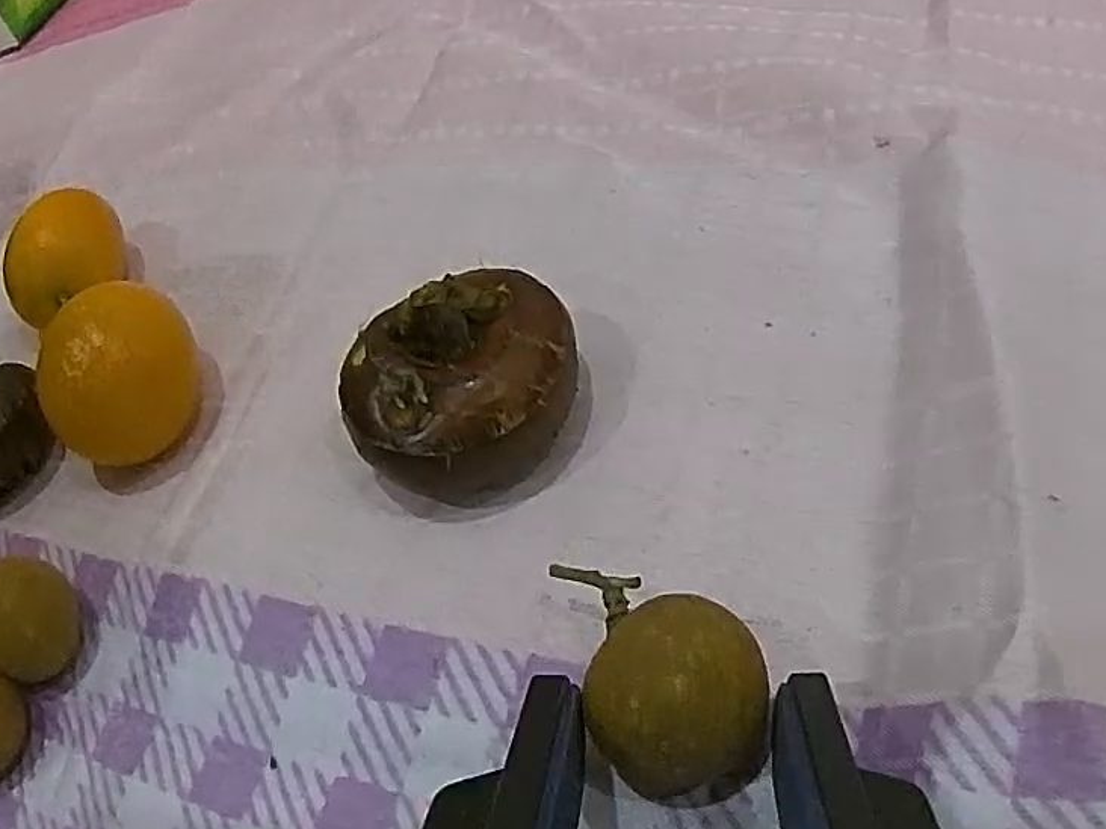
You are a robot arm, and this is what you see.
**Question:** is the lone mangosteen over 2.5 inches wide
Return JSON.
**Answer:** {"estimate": false}

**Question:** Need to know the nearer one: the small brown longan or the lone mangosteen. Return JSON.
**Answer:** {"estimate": "small brown longan"}

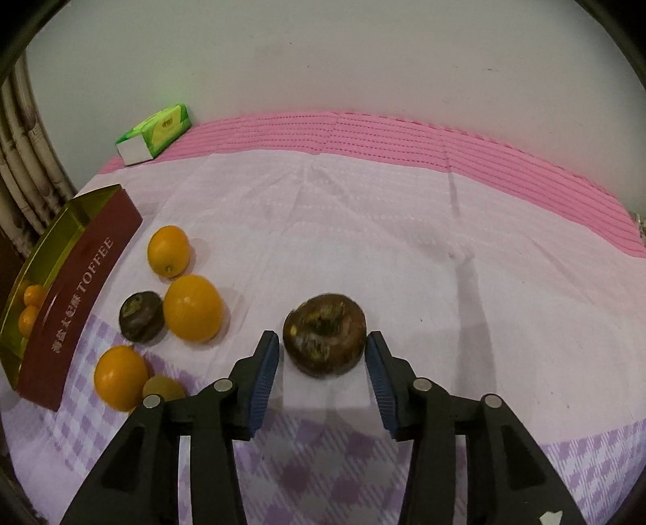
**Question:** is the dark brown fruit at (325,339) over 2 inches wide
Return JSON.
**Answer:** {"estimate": false}

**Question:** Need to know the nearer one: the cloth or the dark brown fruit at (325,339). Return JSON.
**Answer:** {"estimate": "dark brown fruit"}

